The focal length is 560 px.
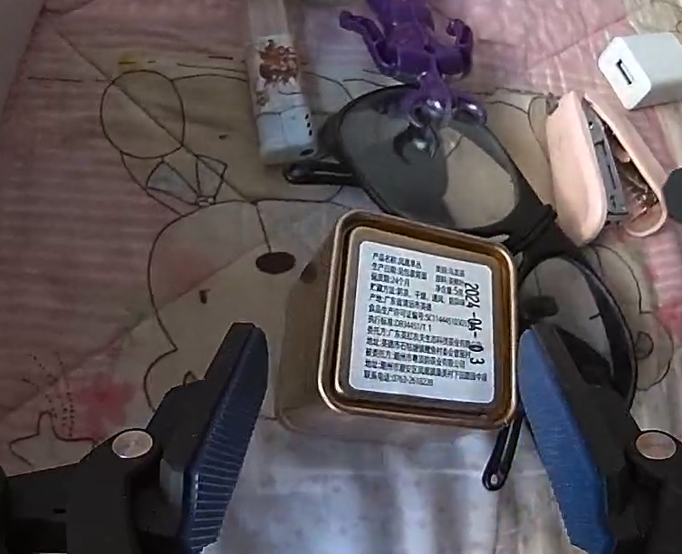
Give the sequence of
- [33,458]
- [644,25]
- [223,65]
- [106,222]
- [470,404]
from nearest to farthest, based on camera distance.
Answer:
[470,404], [33,458], [106,222], [223,65], [644,25]

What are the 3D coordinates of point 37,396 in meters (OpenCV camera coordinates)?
(-0.089, 0.038, 0.145)

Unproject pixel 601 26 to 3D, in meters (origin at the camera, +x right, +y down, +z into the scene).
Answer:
(0.128, -0.120, 0.232)

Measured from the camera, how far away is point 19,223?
6.23 inches

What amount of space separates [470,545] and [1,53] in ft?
0.717

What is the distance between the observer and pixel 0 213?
0.158 m

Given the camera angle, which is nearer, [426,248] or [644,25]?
[426,248]

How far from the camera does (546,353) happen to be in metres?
0.104

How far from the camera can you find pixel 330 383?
0.353ft

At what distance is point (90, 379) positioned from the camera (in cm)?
15.0

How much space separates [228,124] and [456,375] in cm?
11.7

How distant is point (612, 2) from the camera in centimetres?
24.0

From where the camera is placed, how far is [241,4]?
0.645 feet

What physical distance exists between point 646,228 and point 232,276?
6.01 inches

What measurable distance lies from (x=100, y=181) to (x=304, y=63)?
8.5 cm

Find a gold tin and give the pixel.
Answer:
(414, 318)

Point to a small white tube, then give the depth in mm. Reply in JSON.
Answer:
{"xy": [276, 77], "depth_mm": 180}

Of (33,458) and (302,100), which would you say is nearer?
(33,458)

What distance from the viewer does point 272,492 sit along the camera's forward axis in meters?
0.150
